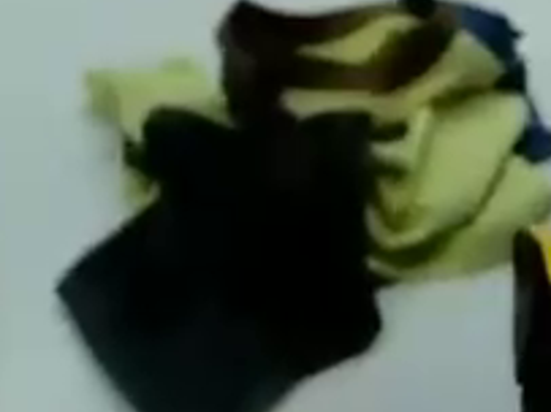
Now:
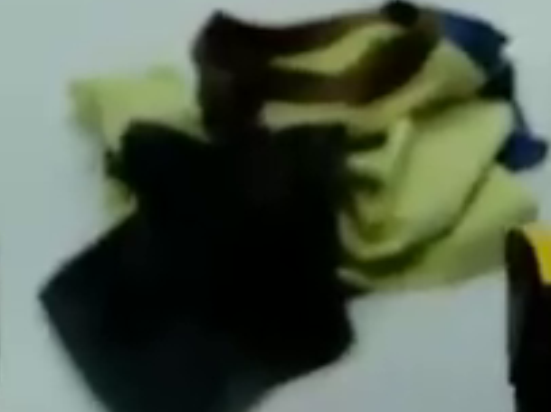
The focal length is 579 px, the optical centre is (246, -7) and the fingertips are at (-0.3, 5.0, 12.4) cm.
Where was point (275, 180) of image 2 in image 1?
[301, 166]
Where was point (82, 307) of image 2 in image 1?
[103, 296]
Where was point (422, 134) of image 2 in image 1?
[442, 123]
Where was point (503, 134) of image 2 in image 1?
[519, 126]
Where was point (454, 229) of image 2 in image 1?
[476, 217]
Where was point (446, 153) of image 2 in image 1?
[466, 142]
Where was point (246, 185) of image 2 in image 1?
[272, 171]
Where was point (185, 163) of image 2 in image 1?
[210, 150]
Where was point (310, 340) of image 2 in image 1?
[339, 329]
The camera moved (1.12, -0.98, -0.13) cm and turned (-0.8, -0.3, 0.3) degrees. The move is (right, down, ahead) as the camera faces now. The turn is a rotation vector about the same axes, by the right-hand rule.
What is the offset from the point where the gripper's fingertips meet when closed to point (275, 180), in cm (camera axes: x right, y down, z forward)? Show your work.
Same point in image 1: (301, 166)
Lens distortion: small
With the camera's turn undone = (301, 166) rotated by (0.8, 0.3, -0.3) degrees = (305, 157)
Shift in x = 305 − 275 = 30 px
Pixels from centre = 305 − 246 = 59 px
Depth = (focal length × move right − pixels from centre × move ahead) / shift = (579 × 1.12 − 59 × (-0.13)) / 30 = (648.48 − (-7.67)) / 30 = 656.15 / 30 = 21.9 cm
Right of the camera ≈ 1.1 cm
Down from the camera ≈ 7.3 cm
Offset = (right, down, depth) − fingertips = (1.1, 7.3, 21.9) − (-0.3, 5.0, 12.4) = (1.4, 2.3, 9.5) cm
Would closing now pinch that exact spot? no
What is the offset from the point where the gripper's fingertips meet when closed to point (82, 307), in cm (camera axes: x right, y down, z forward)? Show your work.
Same point in image 1: (103, 296)
Lens distortion: too large to triangulate
Depth ≈ 19.9 cm
Right of the camera ≈ -6.5 cm
Down from the camera ≈ 12.5 cm
Offset = (right, down, depth) − fingertips = (-6.5, 12.5, 19.9) − (-0.3, 5.0, 12.4) = (-6.2, 7.5, 7.5) cm
Would closing now pinch that exact spot? no
